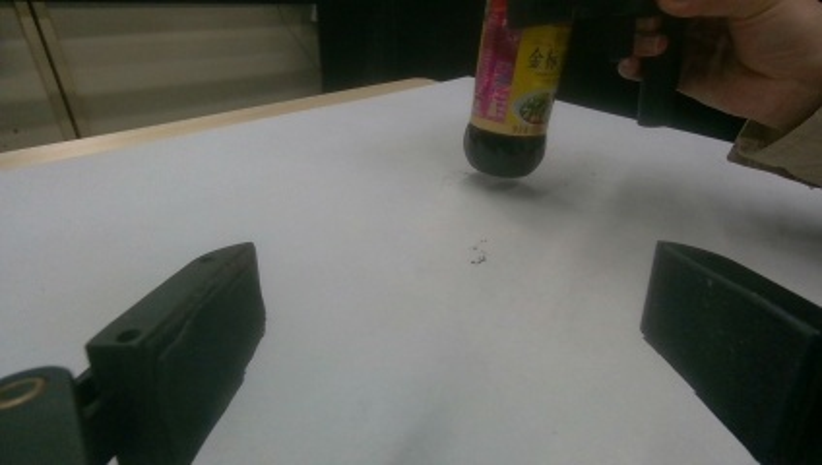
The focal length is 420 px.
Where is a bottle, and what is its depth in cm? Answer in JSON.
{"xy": [520, 61], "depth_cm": 28.3}
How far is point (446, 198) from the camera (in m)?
0.336
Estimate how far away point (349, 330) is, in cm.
20.9
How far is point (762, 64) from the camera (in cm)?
26.1
